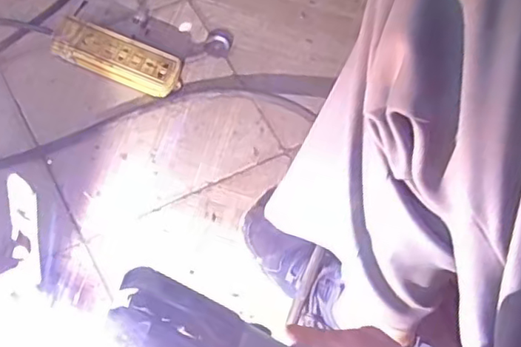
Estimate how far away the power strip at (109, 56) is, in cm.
80.9
